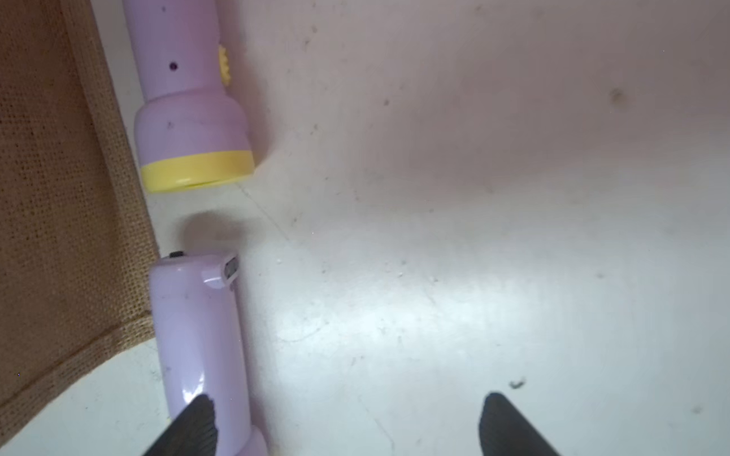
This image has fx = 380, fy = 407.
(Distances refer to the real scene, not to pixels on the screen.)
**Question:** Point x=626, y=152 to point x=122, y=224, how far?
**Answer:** 235 millimetres or so.

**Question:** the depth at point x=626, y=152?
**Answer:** The depth is 159 millimetres.

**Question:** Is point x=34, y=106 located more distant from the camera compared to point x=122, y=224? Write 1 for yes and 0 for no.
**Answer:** 0

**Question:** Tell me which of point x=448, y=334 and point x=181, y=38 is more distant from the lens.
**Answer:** Point x=448, y=334, I'd say.

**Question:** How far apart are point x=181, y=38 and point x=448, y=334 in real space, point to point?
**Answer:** Roughly 165 millimetres.

